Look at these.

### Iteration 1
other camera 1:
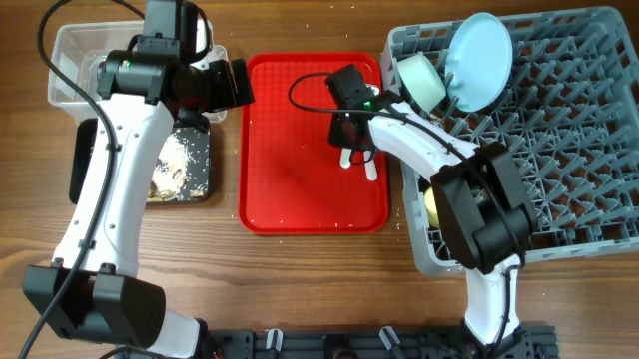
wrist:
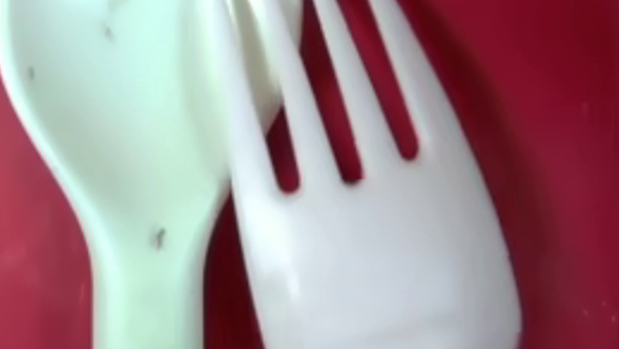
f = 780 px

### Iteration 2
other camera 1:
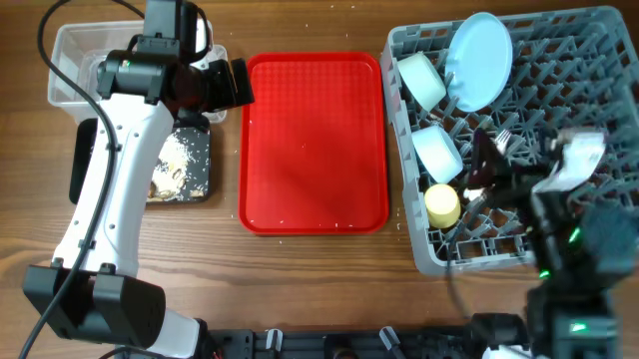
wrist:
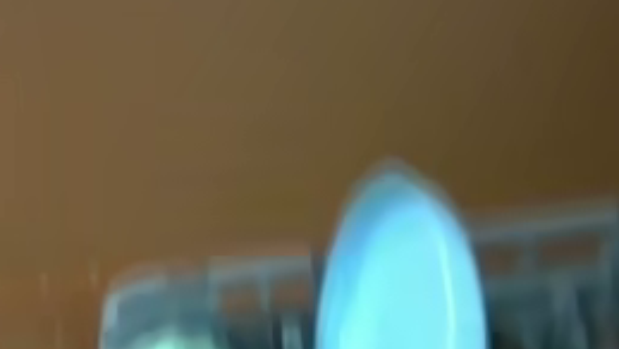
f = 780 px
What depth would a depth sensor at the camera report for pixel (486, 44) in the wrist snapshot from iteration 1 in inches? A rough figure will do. 4
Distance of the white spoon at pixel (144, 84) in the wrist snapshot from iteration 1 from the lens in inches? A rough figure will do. 3
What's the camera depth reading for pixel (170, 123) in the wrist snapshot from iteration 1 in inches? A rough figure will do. 3
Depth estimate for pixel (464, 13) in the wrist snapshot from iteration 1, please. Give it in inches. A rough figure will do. 4
